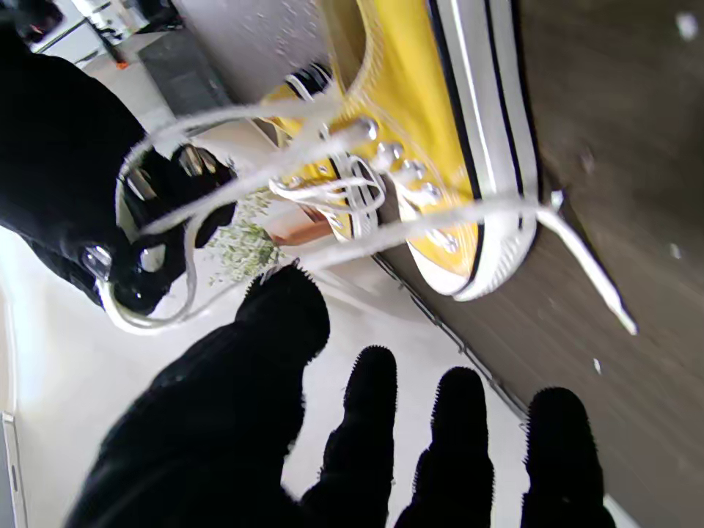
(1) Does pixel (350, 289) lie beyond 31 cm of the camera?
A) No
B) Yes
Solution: B) Yes
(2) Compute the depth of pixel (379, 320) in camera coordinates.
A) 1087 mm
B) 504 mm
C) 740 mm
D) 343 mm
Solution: B) 504 mm
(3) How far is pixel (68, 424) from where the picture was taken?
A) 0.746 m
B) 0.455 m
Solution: B) 0.455 m
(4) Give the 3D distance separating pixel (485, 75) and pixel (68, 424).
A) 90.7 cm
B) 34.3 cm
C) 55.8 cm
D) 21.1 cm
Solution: C) 55.8 cm
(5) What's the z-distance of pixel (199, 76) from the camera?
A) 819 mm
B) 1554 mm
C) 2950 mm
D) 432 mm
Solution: A) 819 mm
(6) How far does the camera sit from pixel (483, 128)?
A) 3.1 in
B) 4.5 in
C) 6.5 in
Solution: C) 6.5 in
